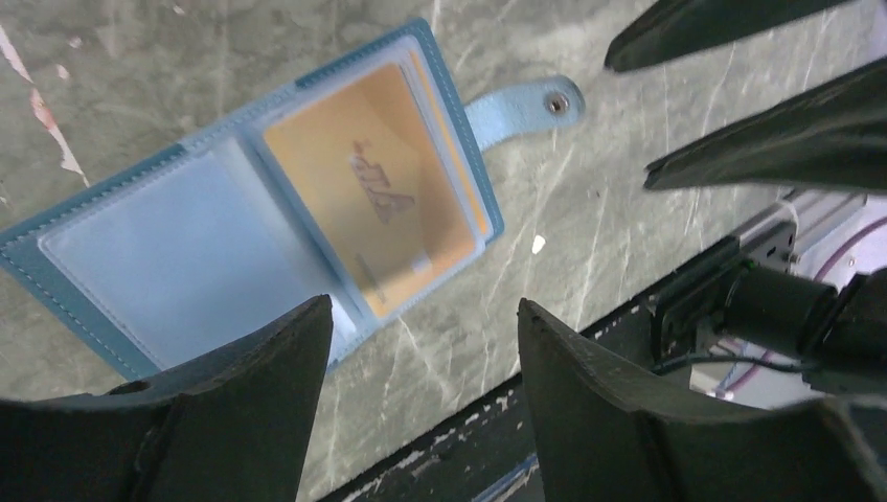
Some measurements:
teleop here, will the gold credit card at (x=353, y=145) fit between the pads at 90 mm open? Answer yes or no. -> yes
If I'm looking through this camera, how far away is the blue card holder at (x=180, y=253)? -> 143 mm
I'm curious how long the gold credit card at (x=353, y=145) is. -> 85 mm
